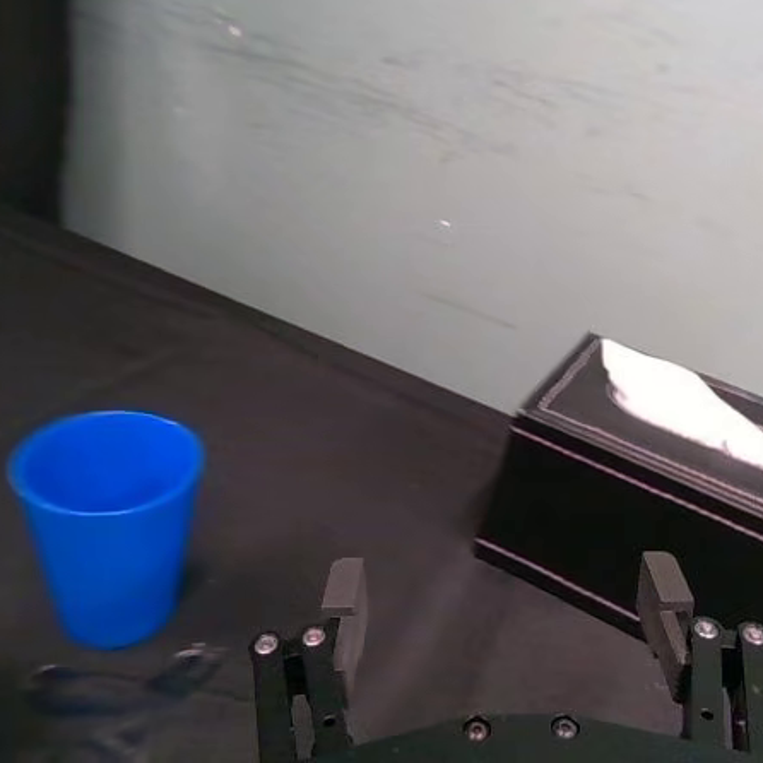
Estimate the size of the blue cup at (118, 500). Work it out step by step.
True size ≈ 9.3 cm
Edges: (87, 415), (163, 622)
Apparent size = √((163 - 87)² + (622 - 415)²) = 221 px
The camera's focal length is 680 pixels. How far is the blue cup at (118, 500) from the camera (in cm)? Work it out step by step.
Distance = focal length × true size / apparent size = 680 × 9.3 / 221 = 28.6 cm
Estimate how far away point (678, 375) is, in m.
0.355
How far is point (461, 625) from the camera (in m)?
0.325
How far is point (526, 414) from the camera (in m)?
0.323
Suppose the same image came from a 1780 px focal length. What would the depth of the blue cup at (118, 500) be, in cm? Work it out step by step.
Distance = focal length × true size / apparent size = 1780 × 9.3 / 221 = 74.9 cm
